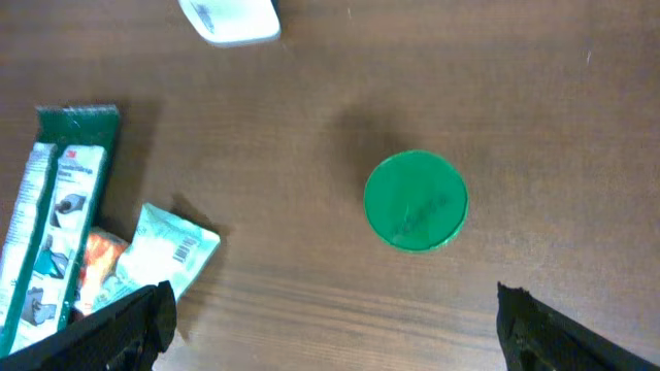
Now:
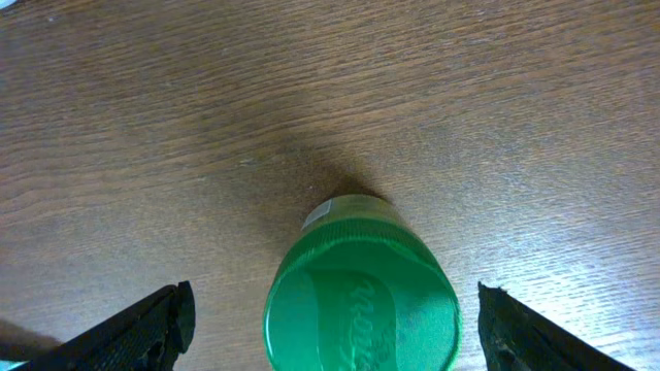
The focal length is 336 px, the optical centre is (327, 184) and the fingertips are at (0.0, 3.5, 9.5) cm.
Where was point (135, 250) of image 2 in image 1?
[276, 176]
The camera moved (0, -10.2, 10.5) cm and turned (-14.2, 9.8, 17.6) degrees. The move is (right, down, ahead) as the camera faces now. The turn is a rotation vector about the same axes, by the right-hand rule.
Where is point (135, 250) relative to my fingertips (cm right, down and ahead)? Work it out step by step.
Same point in image 1: (276, 176)
Lens distortion: small
With the camera's turn undone = (276, 176) rotated by (14.2, -9.8, -17.6) degrees = (200, 116)
Shift in y = 116 - 250 = -134 px
Pixels from centre = 116 - 184 = -68 px
Depth = (focal length * move down - pixels from centre * move ahead) / shift = (336 * (-10.2) - (-68) * 10.5) / (-134) = (-3427.2 - (-714)) / (-134) = -2713.2 / (-134) = 20.2 cm
Right of the camera = (x - centre x) * depth / focal length = (135 - 327) * 20.2 / 336 = -11.5 cm
Down from the camera = (y - centre y) * depth / focal length = (250 - 184) * 20.2 / 336 = 4.0 cm
From the fingertips = (right, down, depth) - fingertips = (-11.5, 4.0, 20.2) - (0.0, 3.5, 9.5) = (-11.5, 0.5, 10.7) cm
Between the fingers? no
